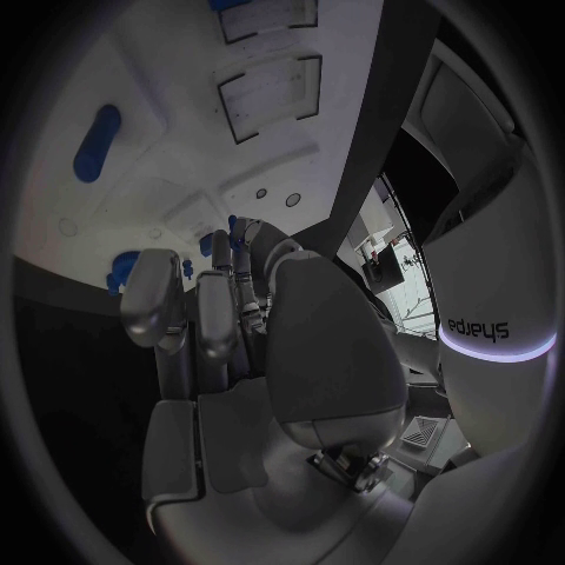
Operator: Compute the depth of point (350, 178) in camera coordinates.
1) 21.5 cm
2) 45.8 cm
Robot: 1)
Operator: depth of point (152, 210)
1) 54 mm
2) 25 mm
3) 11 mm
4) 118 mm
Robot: 4)
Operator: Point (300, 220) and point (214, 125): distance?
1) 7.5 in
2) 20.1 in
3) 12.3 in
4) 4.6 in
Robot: 1)
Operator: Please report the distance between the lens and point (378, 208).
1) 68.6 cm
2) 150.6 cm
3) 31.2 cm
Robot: 2)
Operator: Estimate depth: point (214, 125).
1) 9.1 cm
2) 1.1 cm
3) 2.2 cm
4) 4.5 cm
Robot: 1)
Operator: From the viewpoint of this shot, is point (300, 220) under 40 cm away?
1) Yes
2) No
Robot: 1)
